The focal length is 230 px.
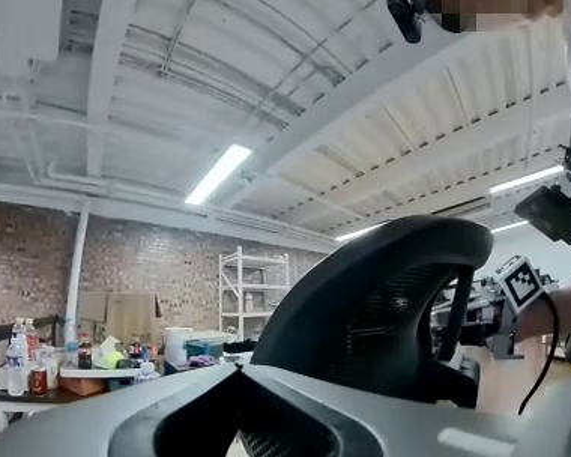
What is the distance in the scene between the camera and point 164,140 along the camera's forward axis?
2325mm

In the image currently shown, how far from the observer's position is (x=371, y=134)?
2.704 m

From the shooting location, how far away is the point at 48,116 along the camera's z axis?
45.56 inches

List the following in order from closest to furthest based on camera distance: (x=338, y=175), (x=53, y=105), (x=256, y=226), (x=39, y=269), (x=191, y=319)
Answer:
(x=53, y=105) → (x=39, y=269) → (x=191, y=319) → (x=338, y=175) → (x=256, y=226)

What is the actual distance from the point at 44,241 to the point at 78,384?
8.689 feet

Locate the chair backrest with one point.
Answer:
(391, 302)

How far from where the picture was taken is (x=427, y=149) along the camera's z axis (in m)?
2.894

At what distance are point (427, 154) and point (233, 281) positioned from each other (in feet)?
11.200

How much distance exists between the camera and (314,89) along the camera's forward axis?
203.5 cm

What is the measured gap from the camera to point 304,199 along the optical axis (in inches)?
164.68

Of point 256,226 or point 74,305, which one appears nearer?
point 74,305

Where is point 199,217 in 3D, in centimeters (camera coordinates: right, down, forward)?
(-140.5, -21.0, 356.4)

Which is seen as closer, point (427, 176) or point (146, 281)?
point (146, 281)

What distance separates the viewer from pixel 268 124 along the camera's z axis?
7.868 ft

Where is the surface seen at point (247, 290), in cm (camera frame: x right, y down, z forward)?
(-62.4, 104.6, 367.5)

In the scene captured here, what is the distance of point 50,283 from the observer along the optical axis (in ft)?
5.874

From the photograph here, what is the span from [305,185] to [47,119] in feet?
11.126

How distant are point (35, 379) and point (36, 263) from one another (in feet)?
8.111
